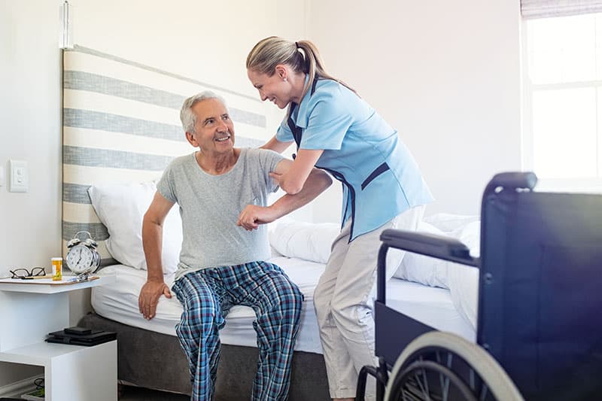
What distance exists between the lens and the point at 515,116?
394 cm

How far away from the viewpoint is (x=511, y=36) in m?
3.96

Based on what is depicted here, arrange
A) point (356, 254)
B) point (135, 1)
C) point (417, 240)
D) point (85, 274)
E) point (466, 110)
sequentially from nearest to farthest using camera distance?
point (417, 240) → point (356, 254) → point (85, 274) → point (135, 1) → point (466, 110)

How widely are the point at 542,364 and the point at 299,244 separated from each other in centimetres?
183

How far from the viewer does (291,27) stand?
429 cm

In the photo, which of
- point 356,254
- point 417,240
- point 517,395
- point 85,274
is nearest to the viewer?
point 517,395

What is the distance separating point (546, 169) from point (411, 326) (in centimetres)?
314

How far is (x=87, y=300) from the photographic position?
2547mm

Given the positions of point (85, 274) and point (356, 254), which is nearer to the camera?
point (356, 254)

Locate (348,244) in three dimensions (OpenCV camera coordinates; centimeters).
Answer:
(15, 14, 199)

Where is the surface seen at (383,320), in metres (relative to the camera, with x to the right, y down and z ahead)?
(0.18, 0.27, 1.38)

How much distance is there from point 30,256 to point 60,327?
29cm

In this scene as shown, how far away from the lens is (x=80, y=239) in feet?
7.97

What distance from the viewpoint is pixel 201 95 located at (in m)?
2.22

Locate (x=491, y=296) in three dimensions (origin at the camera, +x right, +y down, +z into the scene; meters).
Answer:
(0.31, 0.16, 1.01)

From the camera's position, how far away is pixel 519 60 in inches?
155

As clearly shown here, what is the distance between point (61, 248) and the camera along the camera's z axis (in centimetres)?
245

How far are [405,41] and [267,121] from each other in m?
1.13

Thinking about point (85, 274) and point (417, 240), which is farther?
point (85, 274)

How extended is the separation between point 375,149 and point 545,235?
0.92 m

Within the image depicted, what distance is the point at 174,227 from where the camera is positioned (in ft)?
8.68

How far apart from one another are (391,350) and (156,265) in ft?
3.91
